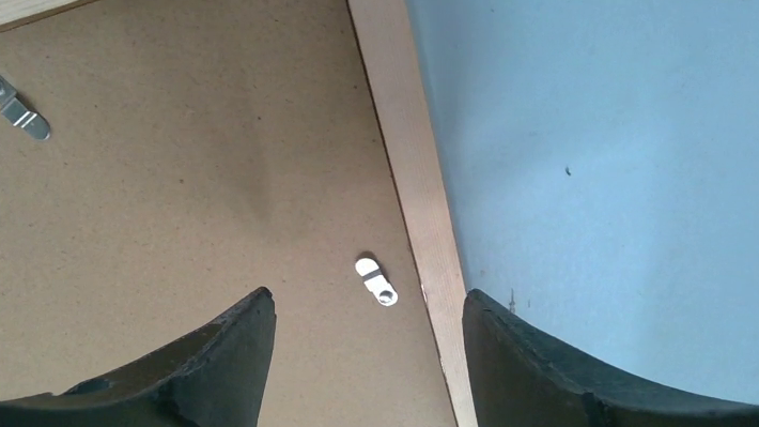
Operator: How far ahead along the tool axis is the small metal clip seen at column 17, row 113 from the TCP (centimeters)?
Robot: 4.3 centimeters
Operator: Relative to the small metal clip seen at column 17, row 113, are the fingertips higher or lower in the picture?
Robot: Lower
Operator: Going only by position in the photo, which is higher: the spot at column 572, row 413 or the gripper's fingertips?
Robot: The gripper's fingertips
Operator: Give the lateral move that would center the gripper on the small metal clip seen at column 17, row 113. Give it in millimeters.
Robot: Left by 111 millimeters
